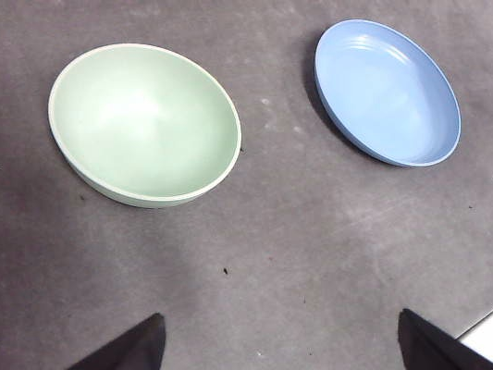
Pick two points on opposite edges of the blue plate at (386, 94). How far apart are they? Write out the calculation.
True size ~ 19.9 cm
Opposite edges: (324, 33), (447, 156)
Size in pixels = sqrt((447 - 324)**2 + (156 - 33)**2) = 174 px
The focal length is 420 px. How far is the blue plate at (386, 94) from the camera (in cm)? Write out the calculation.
Depth = focal length * true size / size in pixels = 420 * 19.9 / 174 = 48.0 cm
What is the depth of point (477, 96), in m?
0.60
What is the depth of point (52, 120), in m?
0.28
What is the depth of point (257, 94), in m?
0.44
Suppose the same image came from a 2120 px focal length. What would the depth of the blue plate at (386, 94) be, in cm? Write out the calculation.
Depth = focal length * true size / size in pixels = 2120 * 19.9 / 174 = 242.5 cm
